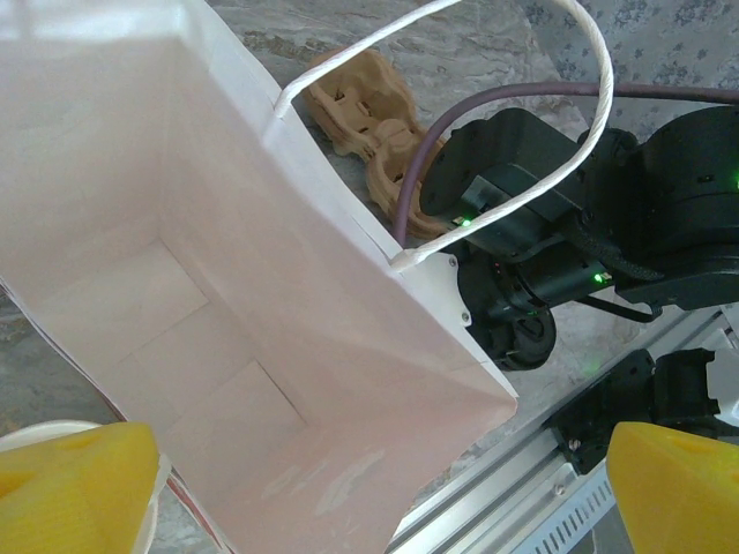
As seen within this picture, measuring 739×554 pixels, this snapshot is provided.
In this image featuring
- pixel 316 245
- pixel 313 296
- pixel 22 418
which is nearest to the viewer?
pixel 316 245

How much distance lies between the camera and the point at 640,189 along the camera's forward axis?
8.80 inches

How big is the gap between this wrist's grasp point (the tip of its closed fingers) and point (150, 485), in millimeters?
48

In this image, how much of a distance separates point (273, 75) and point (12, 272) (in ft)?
1.052

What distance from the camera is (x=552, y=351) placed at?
0.535 meters

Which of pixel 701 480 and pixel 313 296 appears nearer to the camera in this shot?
pixel 701 480

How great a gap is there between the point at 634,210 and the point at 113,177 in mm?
281

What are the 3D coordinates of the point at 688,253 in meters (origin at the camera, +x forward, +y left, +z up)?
(0.193, -0.135, 0.011)

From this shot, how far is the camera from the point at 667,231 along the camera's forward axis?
0.196 m

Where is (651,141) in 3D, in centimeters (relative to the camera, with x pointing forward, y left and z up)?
(22.2, -13.7, 6.8)

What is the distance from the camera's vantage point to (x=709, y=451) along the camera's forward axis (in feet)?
0.243

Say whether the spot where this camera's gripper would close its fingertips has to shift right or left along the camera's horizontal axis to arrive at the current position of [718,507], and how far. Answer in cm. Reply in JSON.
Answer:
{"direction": "right", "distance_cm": 4.8}

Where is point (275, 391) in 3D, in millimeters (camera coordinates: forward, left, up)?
(392, 86, -99)

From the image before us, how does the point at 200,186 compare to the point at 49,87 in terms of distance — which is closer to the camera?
the point at 49,87

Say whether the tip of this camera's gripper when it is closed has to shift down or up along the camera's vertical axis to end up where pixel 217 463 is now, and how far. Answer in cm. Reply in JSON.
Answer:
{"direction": "down", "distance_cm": 11.2}

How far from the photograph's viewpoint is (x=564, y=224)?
218mm

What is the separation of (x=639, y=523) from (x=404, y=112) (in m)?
0.449

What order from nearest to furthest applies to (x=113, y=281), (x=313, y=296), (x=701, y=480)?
(x=701, y=480) < (x=313, y=296) < (x=113, y=281)

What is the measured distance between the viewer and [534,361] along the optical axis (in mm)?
472

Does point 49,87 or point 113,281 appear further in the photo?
point 113,281

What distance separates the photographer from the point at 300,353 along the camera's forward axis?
31.0 cm

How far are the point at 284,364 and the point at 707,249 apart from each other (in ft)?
0.898

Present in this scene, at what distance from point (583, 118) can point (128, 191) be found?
0.679 m

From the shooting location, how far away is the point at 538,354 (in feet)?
1.549

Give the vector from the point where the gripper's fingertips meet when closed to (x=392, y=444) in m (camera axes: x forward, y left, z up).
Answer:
(0.127, -0.007, -0.046)

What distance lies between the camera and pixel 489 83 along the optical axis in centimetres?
63.6

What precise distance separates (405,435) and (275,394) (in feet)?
0.666
